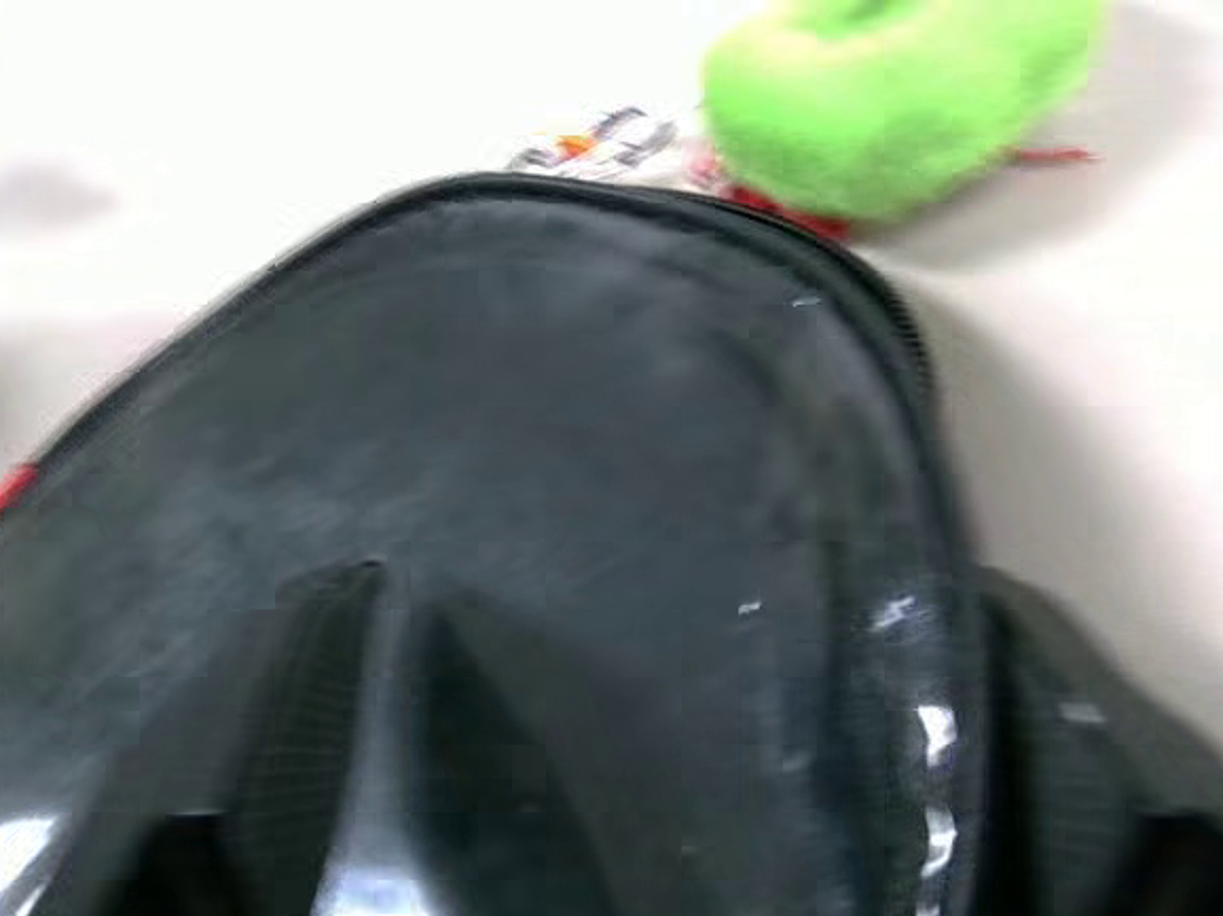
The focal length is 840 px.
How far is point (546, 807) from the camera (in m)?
0.093
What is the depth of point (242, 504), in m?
0.137
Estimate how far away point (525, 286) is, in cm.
14.1
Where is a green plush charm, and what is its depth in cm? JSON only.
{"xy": [849, 106], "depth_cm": 12.8}
